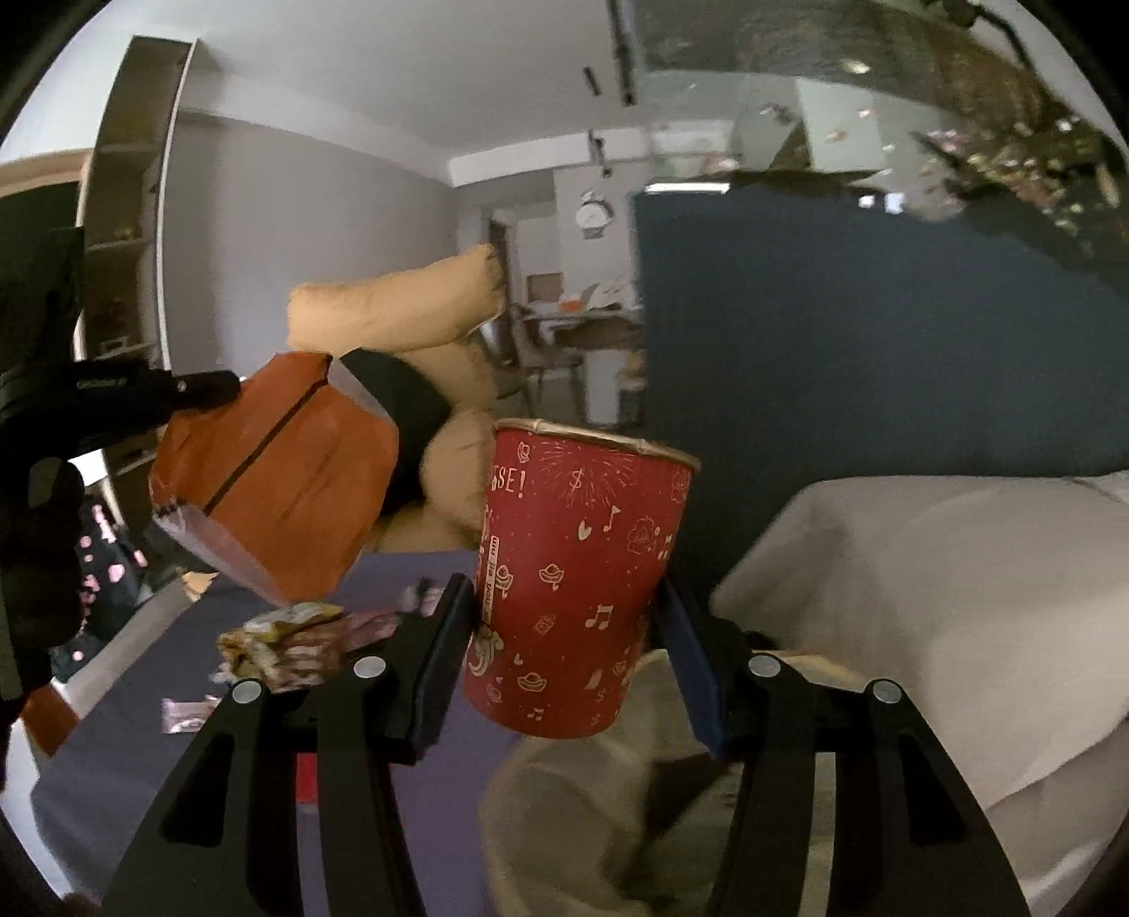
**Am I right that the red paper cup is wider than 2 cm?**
Yep

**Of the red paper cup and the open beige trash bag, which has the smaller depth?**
red paper cup

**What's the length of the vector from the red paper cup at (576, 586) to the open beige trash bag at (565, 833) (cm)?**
23.2

